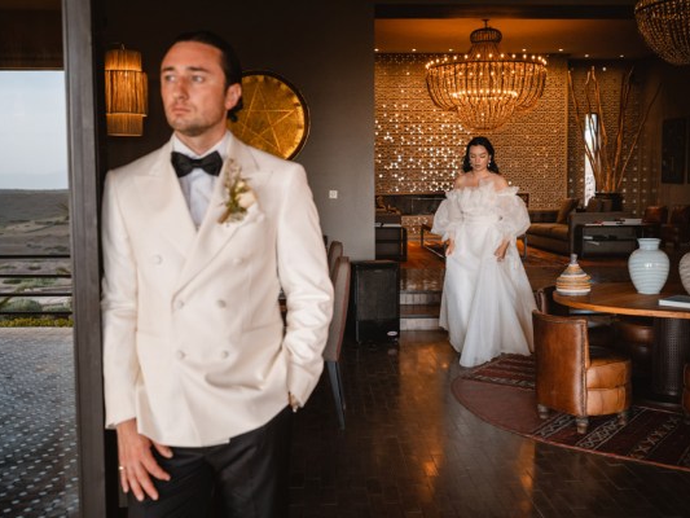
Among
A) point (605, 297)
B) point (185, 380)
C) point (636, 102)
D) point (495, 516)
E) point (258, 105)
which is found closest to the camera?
point (185, 380)

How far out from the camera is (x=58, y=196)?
2913 millimetres

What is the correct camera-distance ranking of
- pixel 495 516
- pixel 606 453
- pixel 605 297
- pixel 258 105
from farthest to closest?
pixel 258 105 → pixel 605 297 → pixel 606 453 → pixel 495 516

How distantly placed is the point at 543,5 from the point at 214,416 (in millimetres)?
8763

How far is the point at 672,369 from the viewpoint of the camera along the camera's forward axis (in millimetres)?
5439

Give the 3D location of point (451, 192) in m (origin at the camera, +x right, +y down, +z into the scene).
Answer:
(1.01, -0.63, 7.48)

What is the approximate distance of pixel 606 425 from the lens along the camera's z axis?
502 centimetres

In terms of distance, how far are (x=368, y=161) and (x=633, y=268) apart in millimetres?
4256

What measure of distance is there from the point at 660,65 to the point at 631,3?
6826mm

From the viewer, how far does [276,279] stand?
2.06 meters

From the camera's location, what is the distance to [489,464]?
4.36m

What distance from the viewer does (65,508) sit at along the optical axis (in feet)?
12.0

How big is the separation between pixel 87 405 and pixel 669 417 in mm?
4265

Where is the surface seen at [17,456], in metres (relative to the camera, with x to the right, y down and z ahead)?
(-1.83, 1.10, 4.44)

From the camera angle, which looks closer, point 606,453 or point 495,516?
point 495,516

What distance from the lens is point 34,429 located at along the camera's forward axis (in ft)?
15.6

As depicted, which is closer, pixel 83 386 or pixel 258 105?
pixel 83 386

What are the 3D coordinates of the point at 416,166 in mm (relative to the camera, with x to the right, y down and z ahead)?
(1492, -1939, 16473)

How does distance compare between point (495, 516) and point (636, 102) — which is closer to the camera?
point (495, 516)

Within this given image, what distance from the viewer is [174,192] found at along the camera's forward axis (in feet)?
6.23

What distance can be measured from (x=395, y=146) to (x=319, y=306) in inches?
575

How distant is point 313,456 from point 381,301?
11.3ft

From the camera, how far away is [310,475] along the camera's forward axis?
420 cm
